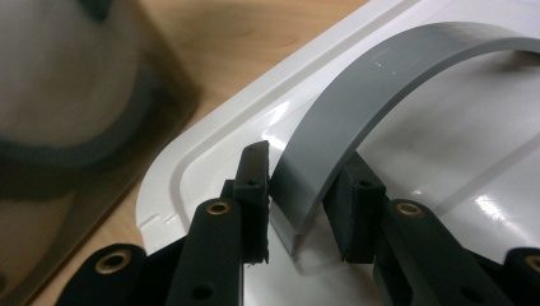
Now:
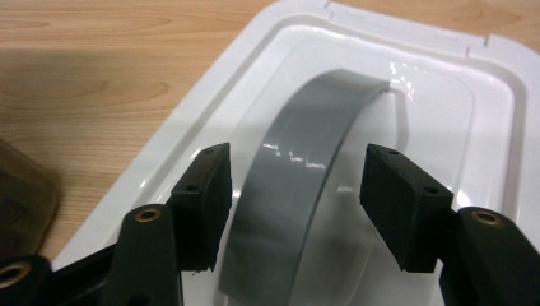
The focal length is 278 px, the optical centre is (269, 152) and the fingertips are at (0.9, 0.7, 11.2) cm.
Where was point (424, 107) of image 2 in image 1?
out of view
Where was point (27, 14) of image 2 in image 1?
out of view
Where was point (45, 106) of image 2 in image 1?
[210, 41]
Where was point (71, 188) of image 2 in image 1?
[206, 100]
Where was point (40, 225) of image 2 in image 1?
[180, 116]
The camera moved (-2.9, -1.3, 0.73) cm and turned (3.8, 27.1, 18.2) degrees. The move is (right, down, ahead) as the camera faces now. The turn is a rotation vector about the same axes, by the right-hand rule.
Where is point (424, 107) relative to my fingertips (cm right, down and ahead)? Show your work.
Match in image 1: out of view, so can't triangulate
Estimated depth ≈ 14.1 cm
Right of the camera = (x - centre x) × depth / focal length = (424 - 269) × 14.1 / 278 = 7.9 cm
Down from the camera = (y - centre y) × depth / focal length = (107 - 152) × 14.1 / 278 = -2.3 cm
From the fingertips = (right, down, depth) - fingertips = (7.9, -2.3, 14.1) - (0.9, 0.7, 11.2) = (7.0, -3.0, 2.9) cm
Would closing now pinch that exact spot? no
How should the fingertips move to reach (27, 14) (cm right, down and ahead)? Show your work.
Match in image 1: out of view, so can't triangulate
Estimated depth ≈ 21.9 cm
Right of the camera ≈ -19.2 cm
Down from the camera ≈ -11.0 cm
From the fingertips = (right, down, depth) - fingertips = (-19.2, -11.0, 21.9) - (0.9, 0.7, 11.2) = (-20.1, -11.7, 10.7) cm
Would closing now pinch that exact spot? no
